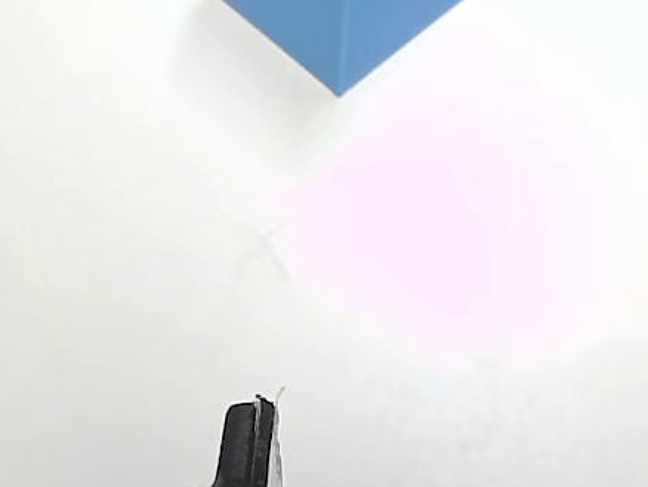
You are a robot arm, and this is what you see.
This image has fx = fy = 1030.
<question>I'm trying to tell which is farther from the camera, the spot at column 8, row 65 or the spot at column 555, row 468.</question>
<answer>the spot at column 8, row 65</answer>
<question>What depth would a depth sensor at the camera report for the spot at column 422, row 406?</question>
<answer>224 millimetres</answer>
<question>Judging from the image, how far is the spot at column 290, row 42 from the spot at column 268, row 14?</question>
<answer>10 millimetres</answer>
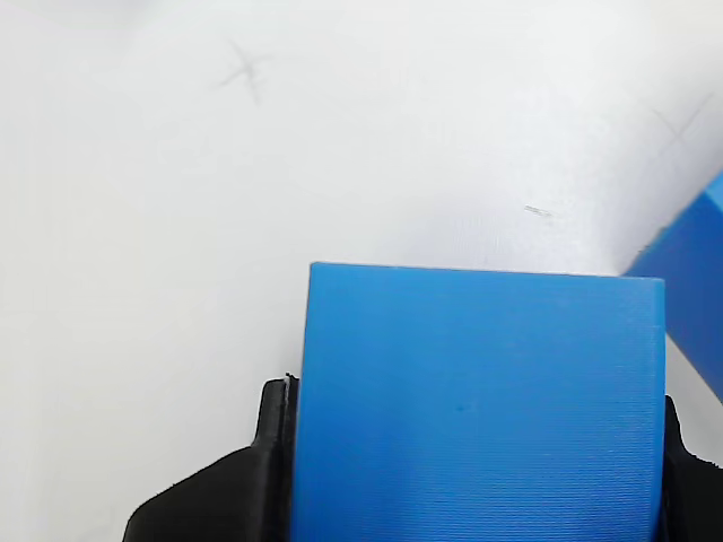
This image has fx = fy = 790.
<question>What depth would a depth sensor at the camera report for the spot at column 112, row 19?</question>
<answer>159 millimetres</answer>
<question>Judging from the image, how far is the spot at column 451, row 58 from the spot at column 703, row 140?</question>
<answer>56 millimetres</answer>
